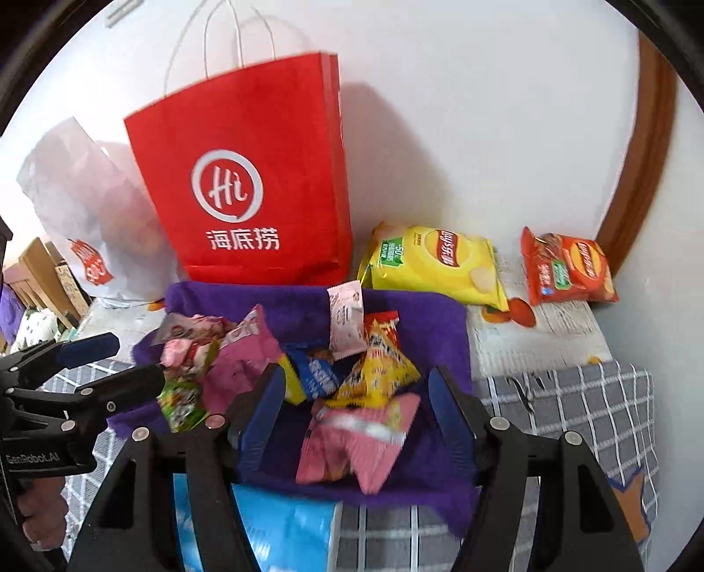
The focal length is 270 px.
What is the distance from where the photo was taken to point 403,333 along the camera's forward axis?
0.923 feet

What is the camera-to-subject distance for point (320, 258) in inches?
11.41

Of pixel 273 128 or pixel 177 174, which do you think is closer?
pixel 273 128

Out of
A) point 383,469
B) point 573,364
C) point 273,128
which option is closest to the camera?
point 383,469

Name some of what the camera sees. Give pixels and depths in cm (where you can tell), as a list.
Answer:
- red chip bag (563,269): 30.9 cm
- light blue packet (282,528)
- purple cloth (423,326): 27.6 cm
- yellow chip bag (436,264): 31.6 cm
- checked grey cloth (572,418): 20.2 cm
- white plastic bag (84,220)

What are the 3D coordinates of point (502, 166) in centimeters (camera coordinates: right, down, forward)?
(20.1, -18.5, 30.6)

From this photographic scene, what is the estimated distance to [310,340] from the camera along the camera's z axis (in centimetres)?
28.4

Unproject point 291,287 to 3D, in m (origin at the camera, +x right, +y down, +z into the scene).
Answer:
(-0.076, -0.013, 0.301)

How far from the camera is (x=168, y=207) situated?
0.248 m

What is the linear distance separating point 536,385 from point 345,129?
37.3 cm

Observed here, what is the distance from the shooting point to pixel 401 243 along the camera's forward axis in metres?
0.329

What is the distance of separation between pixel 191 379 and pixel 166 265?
201 millimetres

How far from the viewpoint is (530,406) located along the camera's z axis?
0.722 feet

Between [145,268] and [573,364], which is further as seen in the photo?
[145,268]

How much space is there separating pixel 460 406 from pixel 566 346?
0.302 meters

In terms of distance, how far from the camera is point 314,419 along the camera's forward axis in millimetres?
204

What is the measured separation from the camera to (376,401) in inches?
7.48

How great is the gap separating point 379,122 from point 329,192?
14.3cm
